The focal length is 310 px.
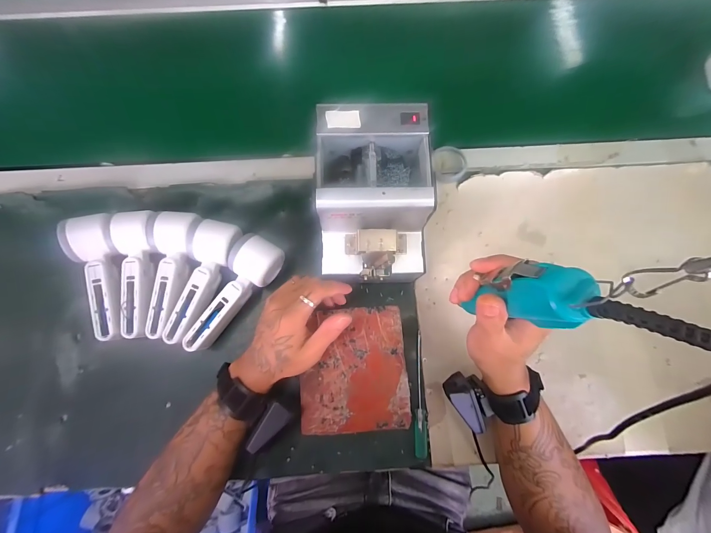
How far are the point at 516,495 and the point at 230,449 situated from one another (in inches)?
12.87

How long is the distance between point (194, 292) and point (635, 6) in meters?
1.41

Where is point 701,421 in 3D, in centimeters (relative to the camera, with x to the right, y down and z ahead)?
(43.7, 19.5, 39.0)

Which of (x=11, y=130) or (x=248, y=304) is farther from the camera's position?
(x=11, y=130)

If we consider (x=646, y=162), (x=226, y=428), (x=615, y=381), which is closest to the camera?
(x=226, y=428)

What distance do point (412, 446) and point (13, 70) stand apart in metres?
1.27

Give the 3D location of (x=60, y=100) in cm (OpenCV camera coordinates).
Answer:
(-87.8, -49.5, 92.3)

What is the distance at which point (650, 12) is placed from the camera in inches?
35.85

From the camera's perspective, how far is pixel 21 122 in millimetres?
814

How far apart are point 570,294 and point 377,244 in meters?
0.20

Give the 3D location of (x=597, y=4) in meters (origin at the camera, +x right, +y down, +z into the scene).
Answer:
(0.766, -0.827, 0.978)

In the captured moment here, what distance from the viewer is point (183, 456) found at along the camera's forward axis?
1.088 feet

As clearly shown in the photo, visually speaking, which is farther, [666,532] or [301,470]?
[666,532]

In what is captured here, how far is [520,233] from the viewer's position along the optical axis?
45.8 cm

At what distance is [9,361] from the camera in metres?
0.51

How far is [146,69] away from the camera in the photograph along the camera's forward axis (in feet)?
3.72

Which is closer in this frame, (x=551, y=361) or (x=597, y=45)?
(x=551, y=361)

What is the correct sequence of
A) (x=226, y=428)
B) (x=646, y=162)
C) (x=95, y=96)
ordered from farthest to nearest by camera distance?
(x=95, y=96) → (x=646, y=162) → (x=226, y=428)

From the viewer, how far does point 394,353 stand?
1.248 feet

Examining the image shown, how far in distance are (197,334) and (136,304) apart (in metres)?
0.09

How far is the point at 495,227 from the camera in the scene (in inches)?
17.93

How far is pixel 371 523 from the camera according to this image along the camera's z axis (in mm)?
464

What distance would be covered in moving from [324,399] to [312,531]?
24.7cm
